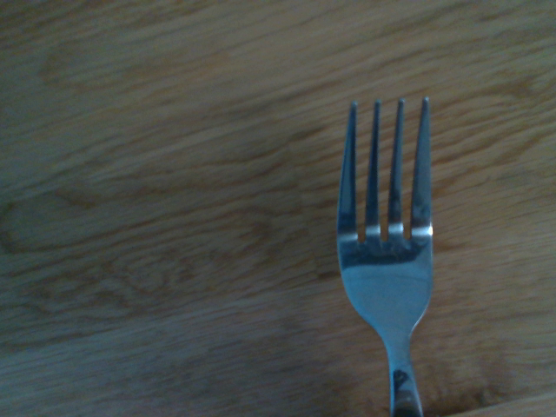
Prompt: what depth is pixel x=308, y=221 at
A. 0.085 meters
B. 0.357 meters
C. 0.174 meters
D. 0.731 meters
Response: C. 0.174 meters

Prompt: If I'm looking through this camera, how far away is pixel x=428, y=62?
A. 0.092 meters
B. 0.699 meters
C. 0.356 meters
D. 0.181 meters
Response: D. 0.181 meters

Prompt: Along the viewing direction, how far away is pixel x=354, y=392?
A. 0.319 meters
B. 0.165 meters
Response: B. 0.165 meters

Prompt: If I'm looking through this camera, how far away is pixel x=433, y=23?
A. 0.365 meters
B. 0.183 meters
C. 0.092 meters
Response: B. 0.183 meters

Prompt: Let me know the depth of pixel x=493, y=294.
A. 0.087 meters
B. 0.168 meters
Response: B. 0.168 meters

